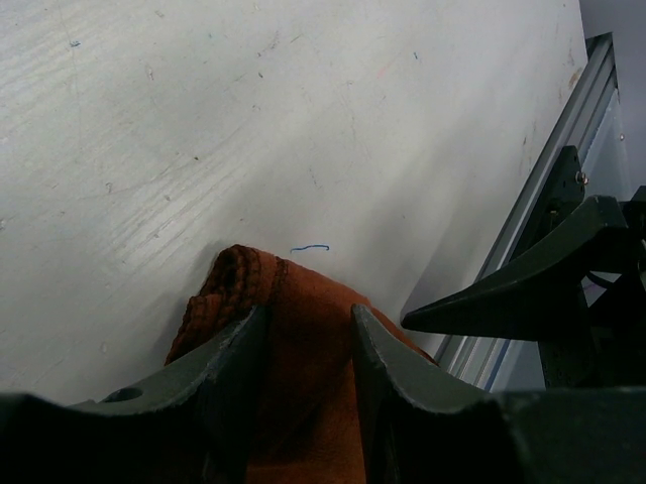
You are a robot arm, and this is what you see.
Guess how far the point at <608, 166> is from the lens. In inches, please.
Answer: 20.2 in.
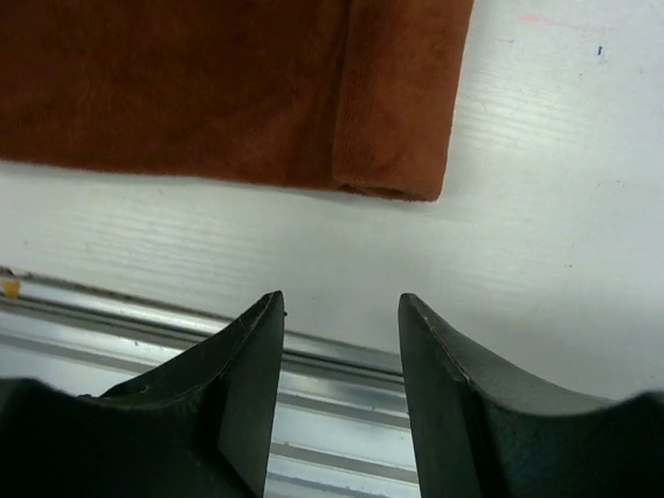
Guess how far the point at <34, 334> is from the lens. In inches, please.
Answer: 10.0 in.
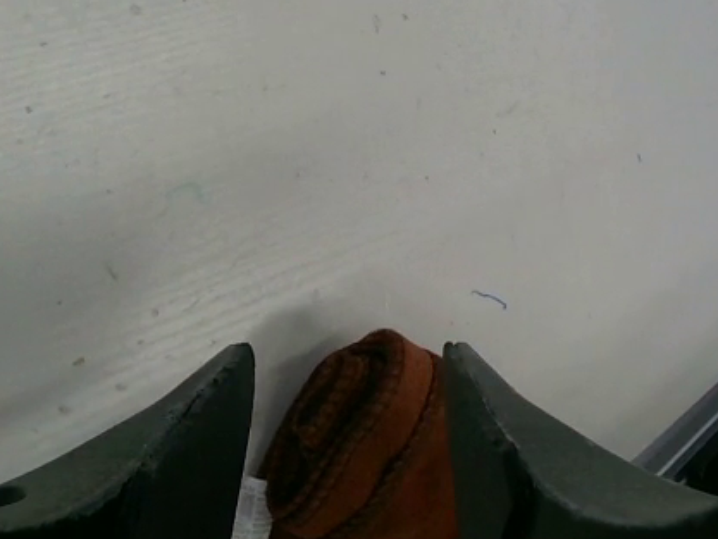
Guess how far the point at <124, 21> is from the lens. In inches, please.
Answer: 8.6 in.
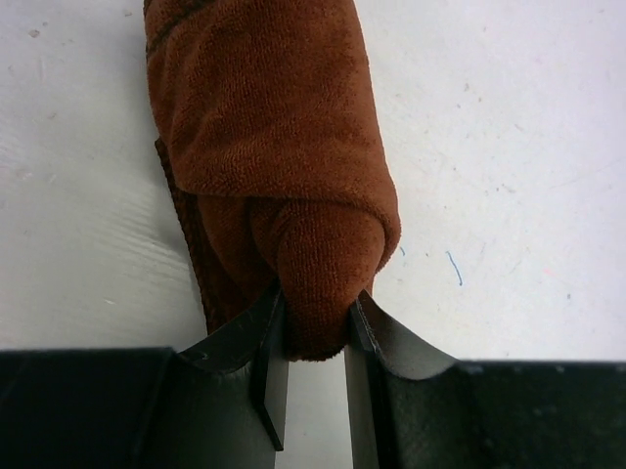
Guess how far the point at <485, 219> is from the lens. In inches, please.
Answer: 11.1 in.
